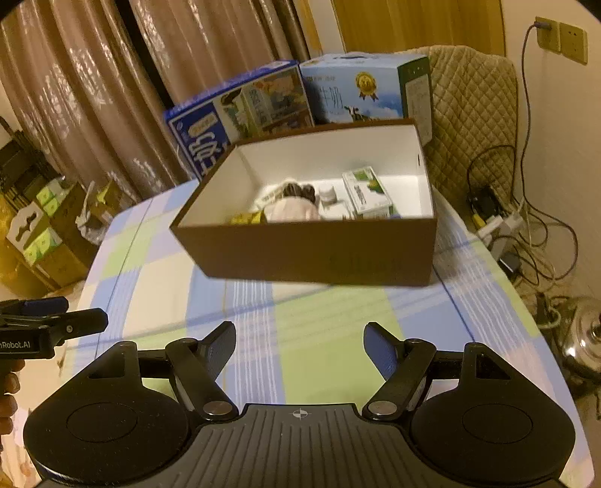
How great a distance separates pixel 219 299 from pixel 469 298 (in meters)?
0.354

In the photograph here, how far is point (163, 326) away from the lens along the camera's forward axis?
411 millimetres

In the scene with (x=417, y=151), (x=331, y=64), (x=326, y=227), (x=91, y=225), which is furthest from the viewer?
(x=91, y=225)

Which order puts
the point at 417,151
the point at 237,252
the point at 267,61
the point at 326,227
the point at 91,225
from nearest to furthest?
the point at 326,227, the point at 237,252, the point at 417,151, the point at 91,225, the point at 267,61

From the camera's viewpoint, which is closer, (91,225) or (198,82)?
(91,225)

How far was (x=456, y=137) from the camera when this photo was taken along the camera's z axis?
2.075 feet

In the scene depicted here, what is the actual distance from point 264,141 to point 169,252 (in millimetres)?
292

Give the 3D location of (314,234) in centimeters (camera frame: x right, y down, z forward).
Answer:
(1.6, -2.7, 30.4)

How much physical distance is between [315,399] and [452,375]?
23.5cm

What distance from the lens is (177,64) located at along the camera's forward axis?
1111mm

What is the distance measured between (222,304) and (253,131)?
1.124 ft

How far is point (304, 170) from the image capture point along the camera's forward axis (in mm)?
533

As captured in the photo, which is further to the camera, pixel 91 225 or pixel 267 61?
pixel 267 61

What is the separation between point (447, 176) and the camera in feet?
2.337

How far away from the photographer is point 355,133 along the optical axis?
17.36 inches

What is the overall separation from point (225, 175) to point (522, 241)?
846 millimetres

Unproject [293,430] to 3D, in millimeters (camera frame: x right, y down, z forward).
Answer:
(-1, 35, 51)

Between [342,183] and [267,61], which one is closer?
[342,183]

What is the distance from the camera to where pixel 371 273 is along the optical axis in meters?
0.337

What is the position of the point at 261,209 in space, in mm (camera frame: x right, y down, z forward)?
(-69, -90, 494)

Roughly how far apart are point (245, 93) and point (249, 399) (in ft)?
1.668

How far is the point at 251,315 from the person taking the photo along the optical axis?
1.256ft

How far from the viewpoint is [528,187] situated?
0.650m
